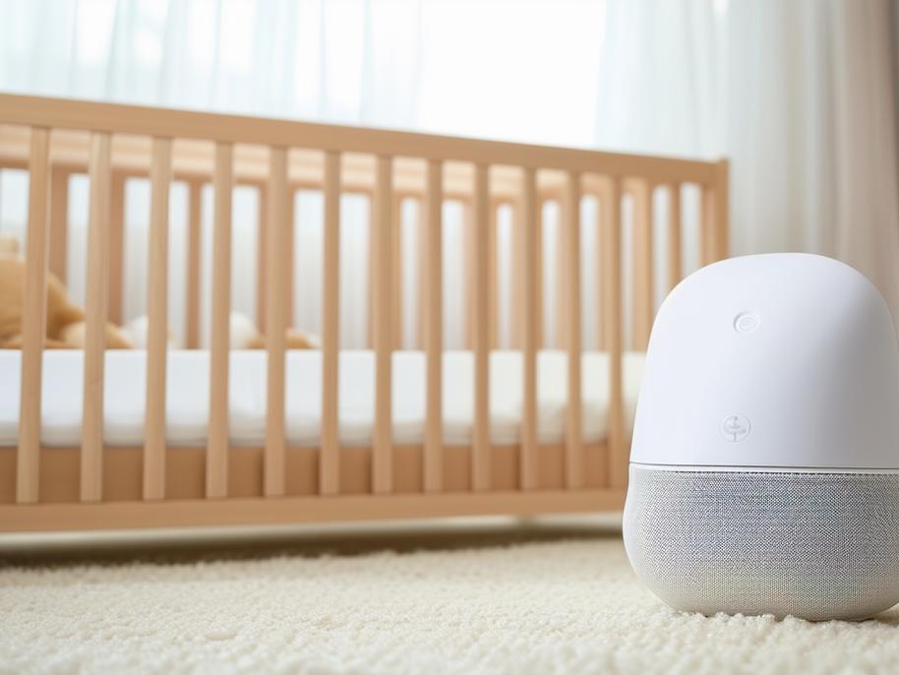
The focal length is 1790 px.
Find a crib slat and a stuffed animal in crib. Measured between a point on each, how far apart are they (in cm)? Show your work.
Crib slat: pixel (34, 315), depth ≈ 239.0 cm
Stuffed animal in crib: pixel (235, 336), depth ≈ 303.3 cm
Offset across the image ≈ 15.5 cm
Depth offset = 303.3 - 239.0 = 64.3 cm
Distance = sqrt(offset across the image^2 + depth offset^2) = sqrt(15.5^2 + 64.3^2) = 66.1 cm
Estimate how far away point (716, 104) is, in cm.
394.9
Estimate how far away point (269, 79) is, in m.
3.40
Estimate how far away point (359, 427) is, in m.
2.61
